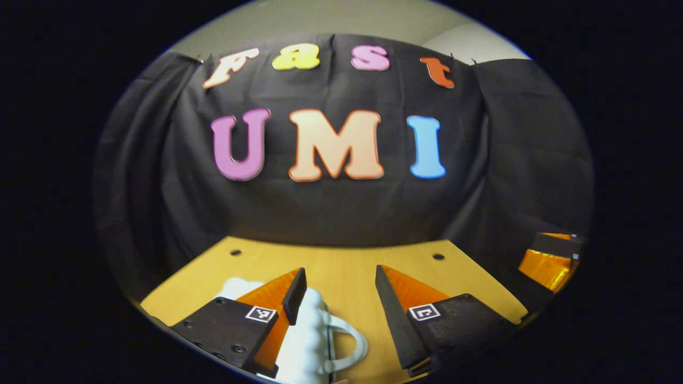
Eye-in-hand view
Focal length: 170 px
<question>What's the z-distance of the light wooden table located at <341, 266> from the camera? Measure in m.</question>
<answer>0.550 m</answer>
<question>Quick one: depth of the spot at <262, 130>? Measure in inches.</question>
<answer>22.6 in</answer>
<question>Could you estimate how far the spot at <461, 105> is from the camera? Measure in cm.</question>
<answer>57.6 cm</answer>
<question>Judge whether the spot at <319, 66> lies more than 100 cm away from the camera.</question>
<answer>No</answer>
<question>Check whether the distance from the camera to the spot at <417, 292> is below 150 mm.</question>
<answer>Yes</answer>
